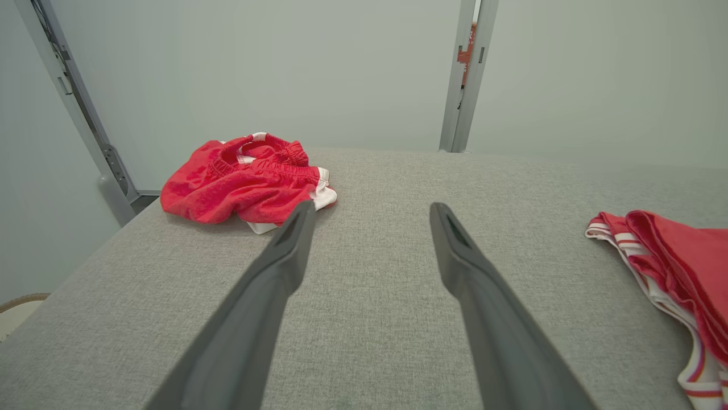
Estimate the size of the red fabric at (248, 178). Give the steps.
Real size ~ 17.7 cm
Opposite edges: (169, 178), (318, 179)
Size in pixels = sqrt((318 - 169)**2 + (179 - 178)**2) = 149 px
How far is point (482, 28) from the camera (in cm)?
61.5
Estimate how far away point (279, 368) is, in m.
0.18
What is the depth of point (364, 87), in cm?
68.8
